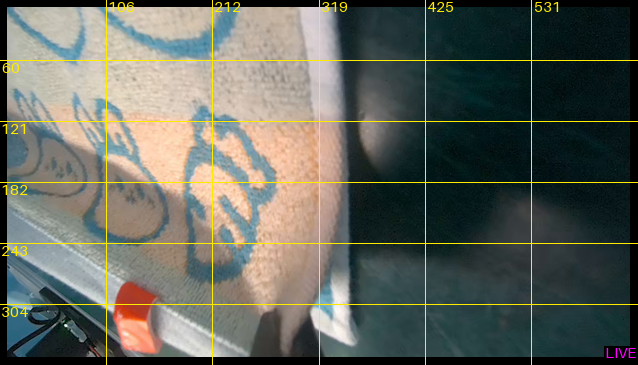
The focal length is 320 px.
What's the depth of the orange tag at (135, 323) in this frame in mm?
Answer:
Roughly 118 millimetres.
